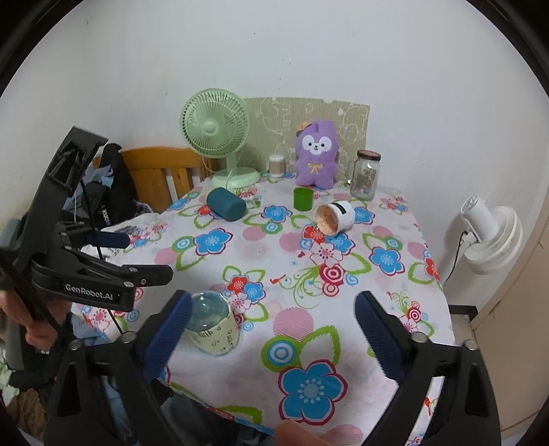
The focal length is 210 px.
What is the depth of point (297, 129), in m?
0.665
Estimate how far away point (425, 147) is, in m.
0.549
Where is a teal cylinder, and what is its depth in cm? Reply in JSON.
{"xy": [226, 204], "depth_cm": 48.7}
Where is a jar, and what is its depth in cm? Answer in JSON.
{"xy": [365, 175], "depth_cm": 54.9}
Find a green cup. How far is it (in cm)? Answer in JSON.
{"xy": [303, 199], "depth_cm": 52.4}
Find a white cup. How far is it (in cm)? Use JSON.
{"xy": [335, 218], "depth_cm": 41.6}
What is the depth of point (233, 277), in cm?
36.3
